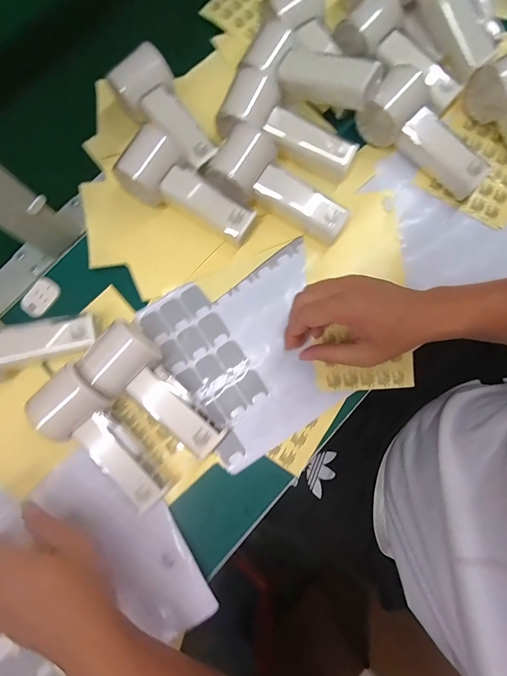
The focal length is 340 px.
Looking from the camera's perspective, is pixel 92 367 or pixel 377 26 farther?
pixel 377 26

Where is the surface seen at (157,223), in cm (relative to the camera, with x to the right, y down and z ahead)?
(-10.7, -12.8, 38.1)

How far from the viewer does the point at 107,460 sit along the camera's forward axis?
0.317 m

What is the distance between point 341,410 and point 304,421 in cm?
4.0

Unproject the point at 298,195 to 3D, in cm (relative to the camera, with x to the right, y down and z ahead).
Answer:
(4.6, -14.7, 35.2)

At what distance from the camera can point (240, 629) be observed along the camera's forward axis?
1.946ft

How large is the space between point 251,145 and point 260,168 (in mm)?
22

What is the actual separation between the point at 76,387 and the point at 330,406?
24.2 centimetres

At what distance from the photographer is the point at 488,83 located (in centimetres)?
36.2

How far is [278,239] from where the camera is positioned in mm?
379

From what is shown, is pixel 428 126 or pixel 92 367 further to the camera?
pixel 428 126

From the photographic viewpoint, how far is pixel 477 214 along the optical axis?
38.1cm

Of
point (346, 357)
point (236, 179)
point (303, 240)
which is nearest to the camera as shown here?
point (346, 357)

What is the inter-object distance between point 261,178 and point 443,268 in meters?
0.218

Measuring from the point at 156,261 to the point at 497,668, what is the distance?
0.418 m

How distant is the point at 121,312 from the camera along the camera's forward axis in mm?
372

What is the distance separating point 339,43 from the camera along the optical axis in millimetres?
385

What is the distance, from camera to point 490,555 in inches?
9.56

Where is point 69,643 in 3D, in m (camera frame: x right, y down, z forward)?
(-0.137, 0.227, 0.254)

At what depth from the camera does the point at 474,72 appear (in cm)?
36.5

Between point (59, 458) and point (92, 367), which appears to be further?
point (59, 458)

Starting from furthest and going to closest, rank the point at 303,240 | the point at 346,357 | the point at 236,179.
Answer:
the point at 303,240 > the point at 236,179 > the point at 346,357

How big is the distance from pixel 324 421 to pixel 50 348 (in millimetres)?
284
